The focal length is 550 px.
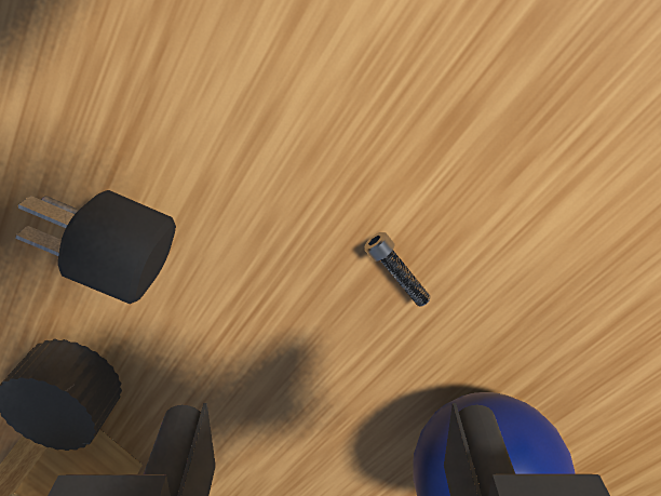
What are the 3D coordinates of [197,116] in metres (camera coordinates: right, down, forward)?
(-0.043, -0.042, 0.174)

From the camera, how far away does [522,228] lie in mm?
177

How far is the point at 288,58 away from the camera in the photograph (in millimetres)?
160

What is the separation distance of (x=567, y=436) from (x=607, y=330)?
2.23 inches

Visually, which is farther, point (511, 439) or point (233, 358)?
point (233, 358)

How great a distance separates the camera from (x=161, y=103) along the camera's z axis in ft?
0.57

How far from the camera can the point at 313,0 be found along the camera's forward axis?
0.15 metres

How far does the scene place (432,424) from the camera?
0.20 meters

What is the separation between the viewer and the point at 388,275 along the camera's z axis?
0.638 feet

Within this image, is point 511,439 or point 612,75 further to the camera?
point 511,439

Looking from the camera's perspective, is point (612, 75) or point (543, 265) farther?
point (543, 265)

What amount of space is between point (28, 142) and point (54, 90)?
2.4cm

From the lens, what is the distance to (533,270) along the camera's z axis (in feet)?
0.60

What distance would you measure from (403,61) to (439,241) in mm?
61

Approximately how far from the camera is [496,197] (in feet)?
0.56

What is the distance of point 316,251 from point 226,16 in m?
0.08

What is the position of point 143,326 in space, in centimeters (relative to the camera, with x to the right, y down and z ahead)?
(-7.8, 3.3, 22.8)
